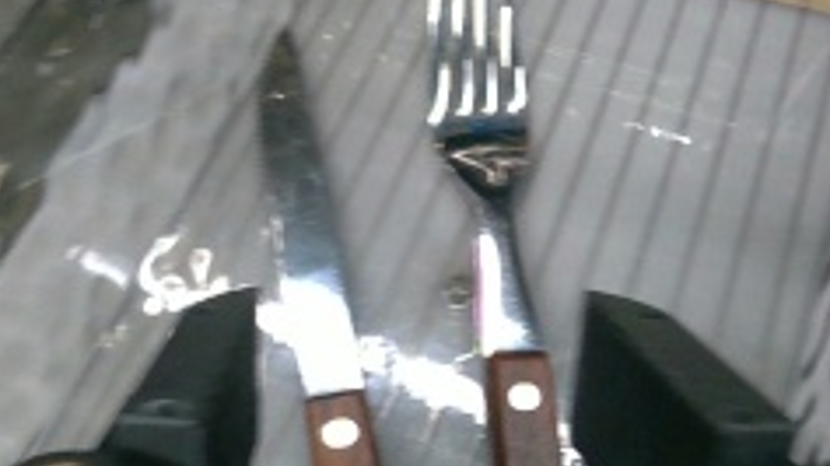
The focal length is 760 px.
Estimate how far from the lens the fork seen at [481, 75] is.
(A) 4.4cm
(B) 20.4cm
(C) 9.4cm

B

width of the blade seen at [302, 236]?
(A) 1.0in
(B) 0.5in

B

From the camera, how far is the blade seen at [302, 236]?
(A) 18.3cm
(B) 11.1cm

A

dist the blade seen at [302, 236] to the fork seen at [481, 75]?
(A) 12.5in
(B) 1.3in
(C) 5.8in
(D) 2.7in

D

